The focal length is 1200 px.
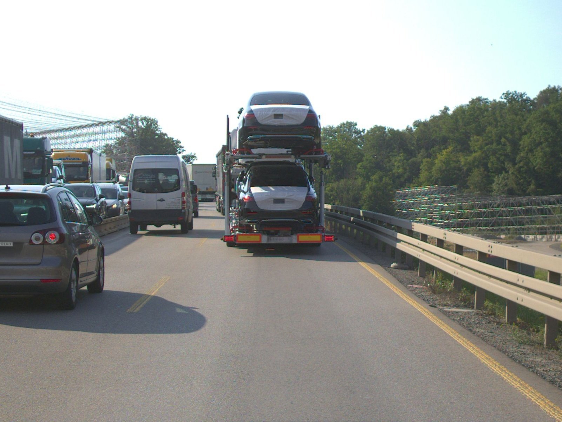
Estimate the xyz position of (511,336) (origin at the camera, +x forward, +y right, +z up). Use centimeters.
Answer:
(1344, 258, -140)

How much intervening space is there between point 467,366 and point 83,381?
3.40 m

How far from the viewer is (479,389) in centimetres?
940

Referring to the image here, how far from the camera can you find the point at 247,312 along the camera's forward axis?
15.1m

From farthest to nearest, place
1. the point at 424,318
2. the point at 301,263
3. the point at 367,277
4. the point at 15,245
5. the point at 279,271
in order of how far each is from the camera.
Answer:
the point at 301,263 > the point at 279,271 > the point at 367,277 > the point at 424,318 > the point at 15,245

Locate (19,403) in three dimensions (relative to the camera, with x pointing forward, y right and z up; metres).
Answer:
(8.58, -1.86, -1.36)

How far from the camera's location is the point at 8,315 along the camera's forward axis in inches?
577

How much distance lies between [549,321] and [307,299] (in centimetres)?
435

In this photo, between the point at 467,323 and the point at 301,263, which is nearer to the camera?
the point at 467,323

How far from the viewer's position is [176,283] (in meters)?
19.4

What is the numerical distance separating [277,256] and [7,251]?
13261mm

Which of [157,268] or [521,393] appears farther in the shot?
[157,268]

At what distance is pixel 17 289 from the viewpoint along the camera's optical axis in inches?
542

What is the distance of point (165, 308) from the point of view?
15582mm

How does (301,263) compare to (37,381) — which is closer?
(37,381)

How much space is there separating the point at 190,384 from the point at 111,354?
1.86 metres

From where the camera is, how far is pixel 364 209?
37.3 m

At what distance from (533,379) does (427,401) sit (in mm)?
1495

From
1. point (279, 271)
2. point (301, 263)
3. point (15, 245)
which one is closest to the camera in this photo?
point (15, 245)

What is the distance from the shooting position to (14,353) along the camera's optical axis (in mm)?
11265

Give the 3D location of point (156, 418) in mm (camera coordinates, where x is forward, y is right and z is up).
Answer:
(8193, -848, -1397)

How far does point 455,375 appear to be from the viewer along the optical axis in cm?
1016

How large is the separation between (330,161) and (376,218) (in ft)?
13.9
